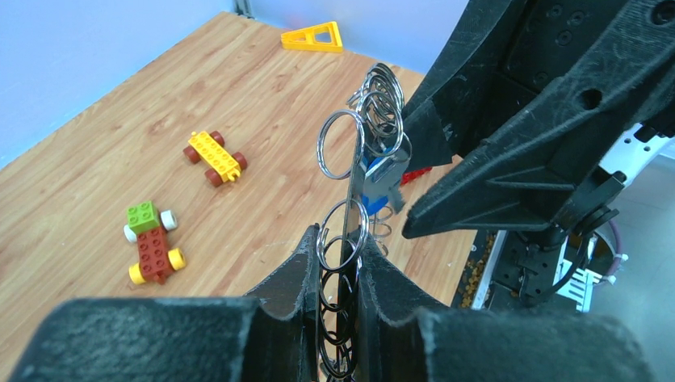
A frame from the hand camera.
- Give the 3D distance separating the point at (651, 220) and the point at (492, 46). I need it in m. Round it.
= 0.53
- Compare the depth of the point at (272, 152) and the point at (211, 59); which is closer to the camera?
= point at (272, 152)
- Is the point at (100, 223) farther from the camera than the point at (127, 137), or is it the other way around?
= point at (127, 137)
